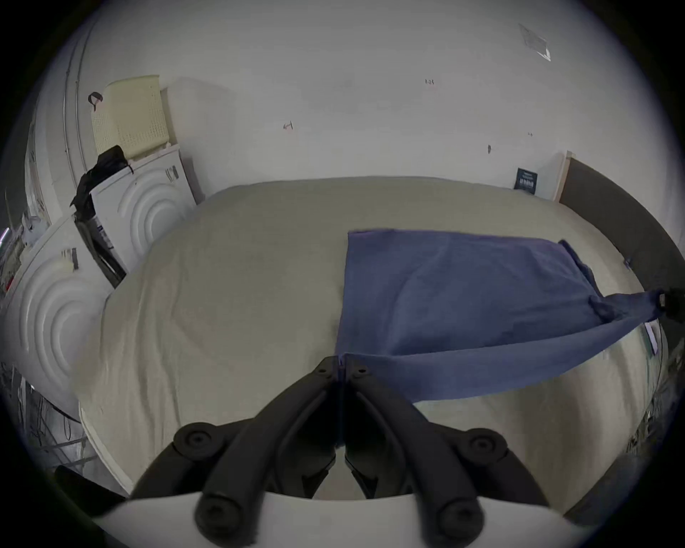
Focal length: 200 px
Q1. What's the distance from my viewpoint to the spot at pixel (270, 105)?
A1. Roughly 66.4 cm from the viewpoint.

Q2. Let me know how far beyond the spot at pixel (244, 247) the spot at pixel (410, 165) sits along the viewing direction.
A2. Depth difference is 39.3 cm.

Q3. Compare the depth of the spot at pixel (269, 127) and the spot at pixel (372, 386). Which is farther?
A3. My answer is the spot at pixel (269, 127).

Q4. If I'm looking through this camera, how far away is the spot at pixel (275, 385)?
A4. I'd say 21.3 cm.

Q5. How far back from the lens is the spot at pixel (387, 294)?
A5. 29.2 cm or so.

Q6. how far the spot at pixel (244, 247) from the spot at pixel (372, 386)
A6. About 44.4 cm.

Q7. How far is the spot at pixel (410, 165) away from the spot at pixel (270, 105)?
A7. The distance is about 71.3 cm.

